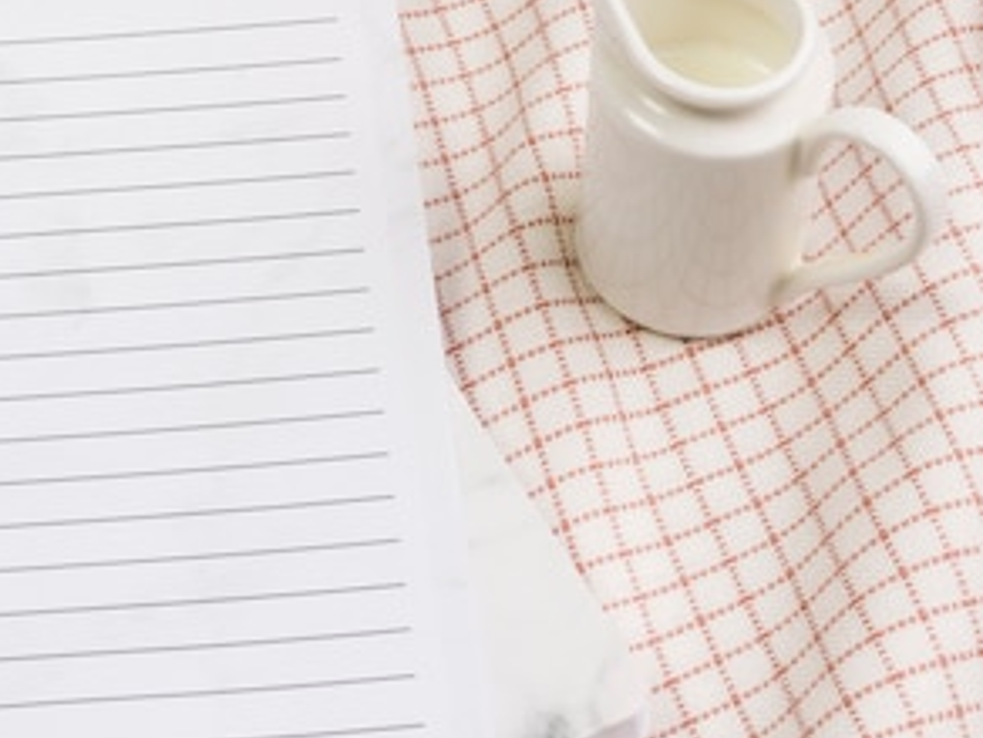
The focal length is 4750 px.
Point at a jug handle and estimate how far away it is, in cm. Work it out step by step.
Location: (910, 180)
Opposite edges: (839, 288), (893, 116)
Apparent size = √((893 − 839)² + (288 − 116)²) = 180 px
Actual size ≈ 3.2 cm
Distance from the camera = focal length × actual size ÷ apparent size = 4750 × 3.2 ÷ 180 = 84.4 cm
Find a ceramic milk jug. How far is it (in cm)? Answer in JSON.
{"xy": [718, 139], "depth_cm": 85.0}
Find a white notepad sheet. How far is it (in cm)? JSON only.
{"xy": [166, 426], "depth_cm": 87.5}
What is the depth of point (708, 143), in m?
0.850
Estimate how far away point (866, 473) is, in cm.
87.7
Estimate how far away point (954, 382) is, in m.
0.883
